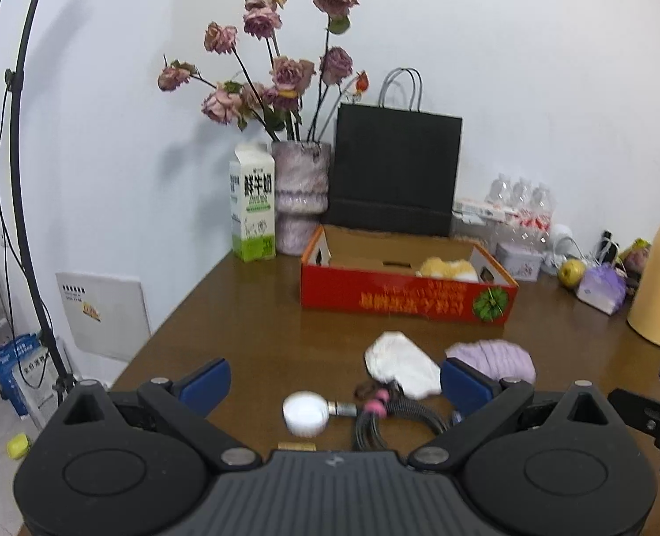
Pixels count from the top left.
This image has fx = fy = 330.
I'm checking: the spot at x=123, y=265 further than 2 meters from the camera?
nope
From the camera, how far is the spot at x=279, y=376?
0.341 meters
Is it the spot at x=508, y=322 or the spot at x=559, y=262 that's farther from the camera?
the spot at x=559, y=262
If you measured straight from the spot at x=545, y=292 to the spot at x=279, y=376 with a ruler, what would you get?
0.578 meters
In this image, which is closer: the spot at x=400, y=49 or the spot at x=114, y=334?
the spot at x=400, y=49
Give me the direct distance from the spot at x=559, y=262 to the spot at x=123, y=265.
1.230 meters
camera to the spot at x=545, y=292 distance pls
0.596 meters
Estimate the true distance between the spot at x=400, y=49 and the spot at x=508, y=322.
0.624 meters
